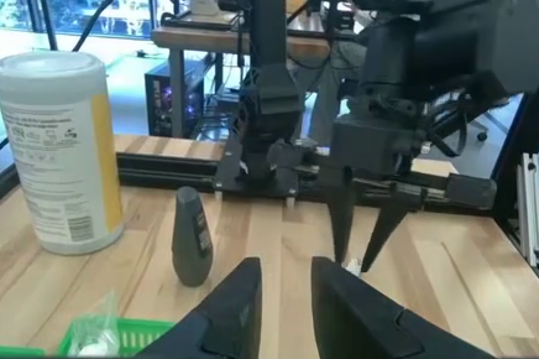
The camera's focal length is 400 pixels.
1. How far is the dark small bottle from me, looking through this camera? Round it.
41 cm
2. Find the true width of the dark small bottle. Round it.
4 cm
